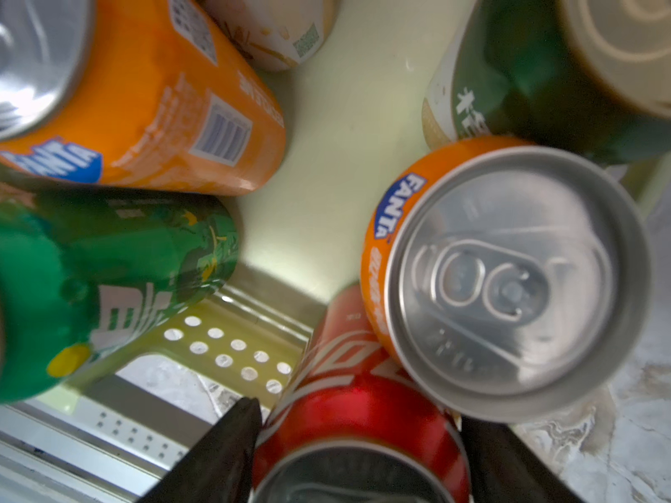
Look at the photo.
[request] If the orange can at x=512, y=279 tows the red can at x=346, y=392 behind it, which way is the pair heading in the image, right or left?
[reply] right
[request] If the red can at x=346, y=392 were turned to face toward the orange can at x=512, y=279, which way would it face in the image, right or left?
[reply] right
